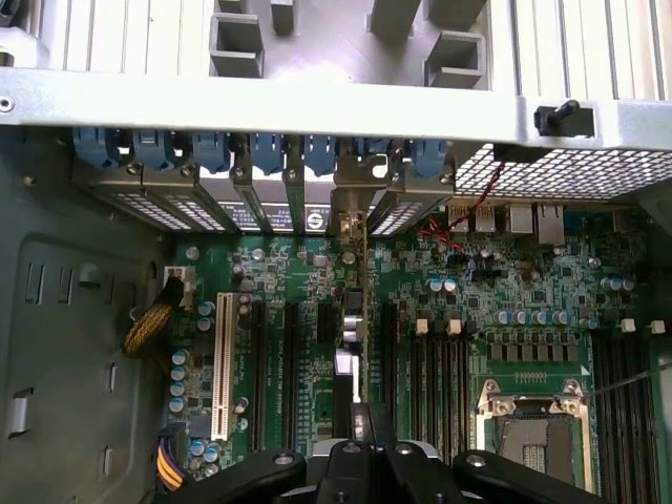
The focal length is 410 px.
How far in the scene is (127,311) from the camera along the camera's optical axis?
215 mm

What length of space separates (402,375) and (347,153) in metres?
0.16

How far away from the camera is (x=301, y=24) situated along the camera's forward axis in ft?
1.01

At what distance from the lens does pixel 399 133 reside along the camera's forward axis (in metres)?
0.12

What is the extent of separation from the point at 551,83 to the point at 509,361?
0.735 feet

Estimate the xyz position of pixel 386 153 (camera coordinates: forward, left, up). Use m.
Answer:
(0.164, -0.020, 0.041)

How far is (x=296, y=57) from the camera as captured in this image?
305mm

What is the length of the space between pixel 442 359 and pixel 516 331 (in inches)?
2.13

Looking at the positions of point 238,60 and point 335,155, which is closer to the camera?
point 335,155

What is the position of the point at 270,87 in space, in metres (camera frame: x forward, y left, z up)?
(0.122, 0.019, 0.050)

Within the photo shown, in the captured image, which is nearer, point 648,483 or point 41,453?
point 41,453

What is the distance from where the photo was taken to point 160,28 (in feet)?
1.01

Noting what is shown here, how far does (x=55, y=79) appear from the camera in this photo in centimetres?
11.7

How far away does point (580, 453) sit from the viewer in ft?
0.87

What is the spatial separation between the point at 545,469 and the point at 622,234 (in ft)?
0.55

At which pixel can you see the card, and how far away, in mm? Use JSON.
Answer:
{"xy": [355, 314], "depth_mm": 200}

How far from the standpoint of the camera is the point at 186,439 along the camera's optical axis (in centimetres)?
24.7
